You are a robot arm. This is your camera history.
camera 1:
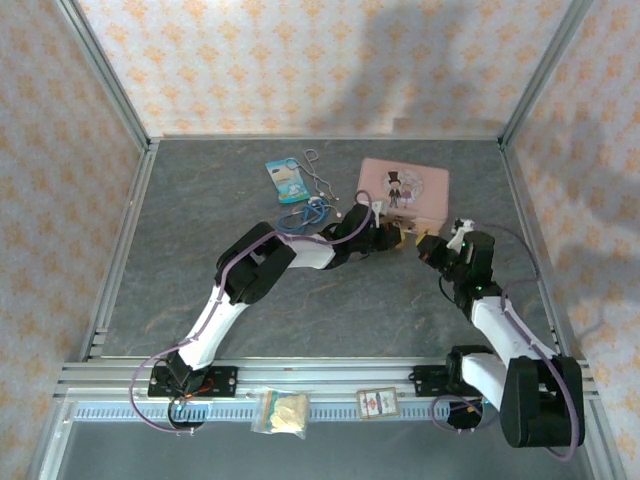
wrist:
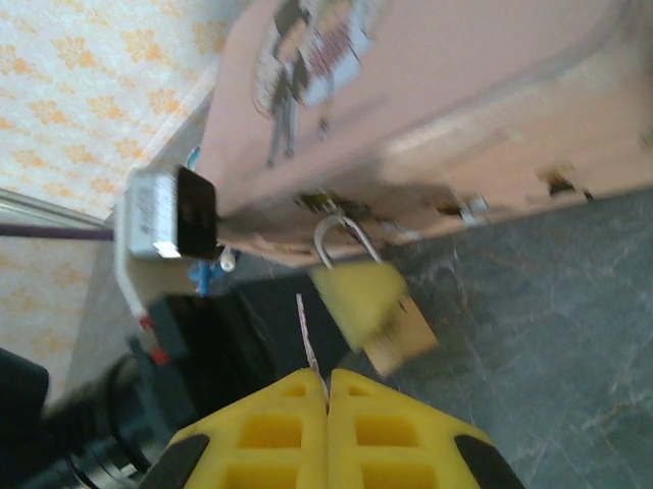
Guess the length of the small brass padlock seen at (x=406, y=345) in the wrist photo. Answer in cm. 7.2 cm
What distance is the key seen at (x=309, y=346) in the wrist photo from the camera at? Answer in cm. 15.2 cm
